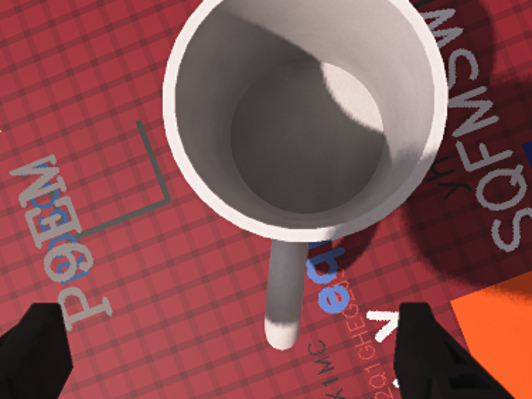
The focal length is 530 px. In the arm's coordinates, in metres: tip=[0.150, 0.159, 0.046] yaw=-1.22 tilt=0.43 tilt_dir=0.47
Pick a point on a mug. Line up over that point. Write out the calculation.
Mug: pixel (303, 111)
Going straight down, the gripper lands at: (273, 260)
Error right in the image ≈ 0.013 m
Error up in the image ≈ 0.061 m
Image right, in the arm's axes = (cos(yaw), sin(yaw)) = (cos(-1.22), sin(-1.22)) = (0.344, -0.939)
Image up, in the arm's axes = (-sin(yaw), cos(yaw)) = (0.939, 0.344)
Move = error right × image right + error up × image up = 0.013 × (0.344, -0.939) + 0.061 × (0.939, 0.344) = (0.062, 0.009) m
Target = tip + move = (0.150, 0.159) + (0.062, 0.009) = (0.212, 0.168) m
Length of the move = √(0.062² + 0.009²) = 0.063 m
Lined up to begin with (within 0.02 m)? 0.063 ≥ 0.02, so no
